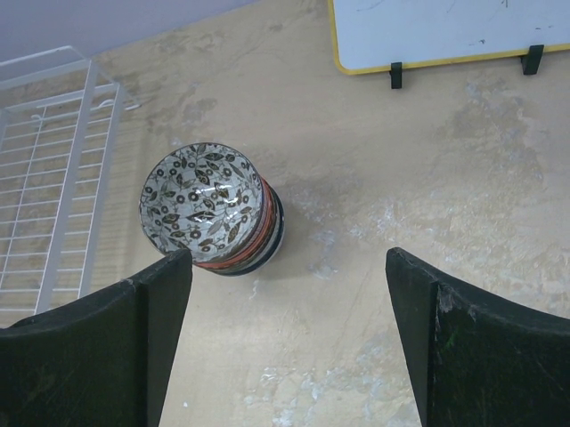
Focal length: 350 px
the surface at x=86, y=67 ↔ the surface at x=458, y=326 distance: 59.3 cm
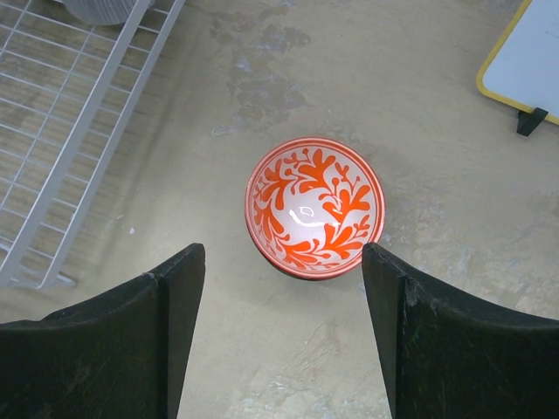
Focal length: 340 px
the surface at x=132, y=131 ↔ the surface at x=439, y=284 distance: 39.6 cm
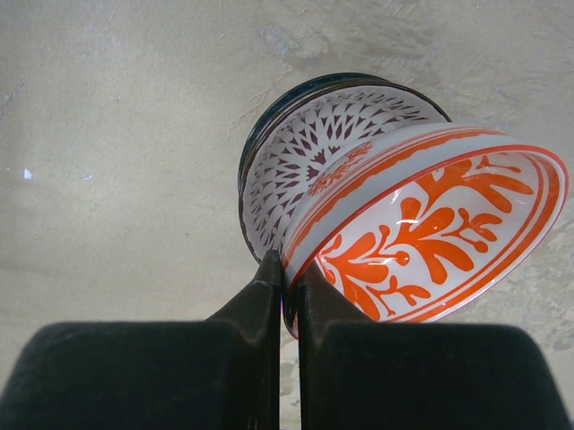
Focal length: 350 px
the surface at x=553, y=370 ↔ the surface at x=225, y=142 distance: 44.2 cm
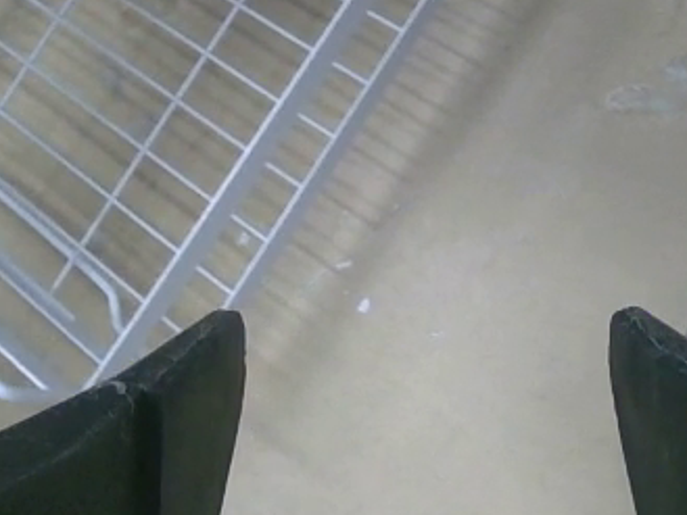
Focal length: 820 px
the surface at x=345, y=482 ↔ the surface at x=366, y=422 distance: 2.8 cm
